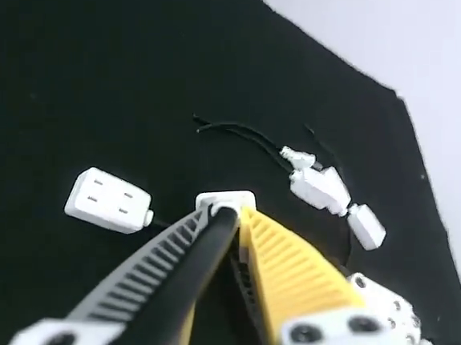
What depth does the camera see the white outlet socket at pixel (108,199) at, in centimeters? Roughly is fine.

25 cm

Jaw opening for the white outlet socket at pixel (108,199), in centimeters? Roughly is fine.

3 cm

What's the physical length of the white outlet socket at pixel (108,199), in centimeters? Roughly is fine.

6 cm

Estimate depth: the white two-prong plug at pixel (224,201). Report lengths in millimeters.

131 mm

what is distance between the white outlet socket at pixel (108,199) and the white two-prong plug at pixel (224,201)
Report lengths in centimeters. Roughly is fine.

14 cm

